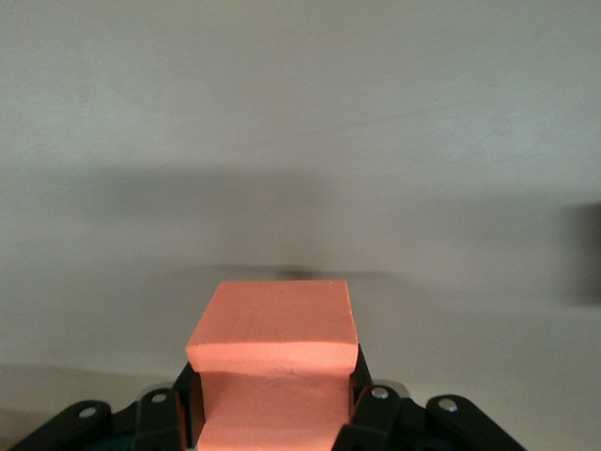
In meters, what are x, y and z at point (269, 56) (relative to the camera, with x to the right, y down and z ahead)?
(-0.018, -0.092, 0.196)

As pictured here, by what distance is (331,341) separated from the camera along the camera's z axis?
0.423ft

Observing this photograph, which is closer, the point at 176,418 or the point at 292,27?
the point at 176,418

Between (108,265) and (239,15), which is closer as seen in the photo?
(239,15)

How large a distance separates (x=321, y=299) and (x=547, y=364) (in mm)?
160

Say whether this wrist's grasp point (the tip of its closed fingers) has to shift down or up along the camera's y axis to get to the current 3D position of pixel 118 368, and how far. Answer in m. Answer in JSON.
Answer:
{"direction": "down", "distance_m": 0.033}

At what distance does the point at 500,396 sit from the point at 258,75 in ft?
0.792

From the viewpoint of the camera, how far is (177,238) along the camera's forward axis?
0.218 meters

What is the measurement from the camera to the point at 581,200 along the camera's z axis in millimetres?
200

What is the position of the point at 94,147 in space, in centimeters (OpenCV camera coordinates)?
(-12.2, -4.7, 21.1)

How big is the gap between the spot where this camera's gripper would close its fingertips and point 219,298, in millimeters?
39

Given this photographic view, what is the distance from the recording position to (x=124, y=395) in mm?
239

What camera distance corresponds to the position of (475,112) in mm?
195

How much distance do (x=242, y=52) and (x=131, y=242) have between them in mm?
129

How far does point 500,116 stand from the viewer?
7.66 inches

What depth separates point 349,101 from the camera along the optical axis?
7.80 inches

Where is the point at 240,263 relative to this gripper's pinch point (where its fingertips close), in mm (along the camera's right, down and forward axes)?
(-26, -38, 55)

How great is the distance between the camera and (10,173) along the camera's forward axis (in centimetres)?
21.8

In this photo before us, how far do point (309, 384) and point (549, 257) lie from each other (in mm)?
164

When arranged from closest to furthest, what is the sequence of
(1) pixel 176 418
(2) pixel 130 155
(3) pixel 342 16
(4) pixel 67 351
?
(1) pixel 176 418, (3) pixel 342 16, (2) pixel 130 155, (4) pixel 67 351

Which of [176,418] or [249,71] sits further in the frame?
[249,71]

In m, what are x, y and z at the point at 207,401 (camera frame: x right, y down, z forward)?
(-0.035, 0.064, 0.132)

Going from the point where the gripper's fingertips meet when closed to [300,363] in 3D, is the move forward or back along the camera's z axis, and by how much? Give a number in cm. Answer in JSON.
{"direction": "back", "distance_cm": 3.3}

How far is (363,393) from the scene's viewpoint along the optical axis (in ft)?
0.374

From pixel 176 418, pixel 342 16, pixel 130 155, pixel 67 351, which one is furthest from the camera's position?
pixel 67 351

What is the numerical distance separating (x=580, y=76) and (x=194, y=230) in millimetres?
227

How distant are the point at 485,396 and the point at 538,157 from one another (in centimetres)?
14.8
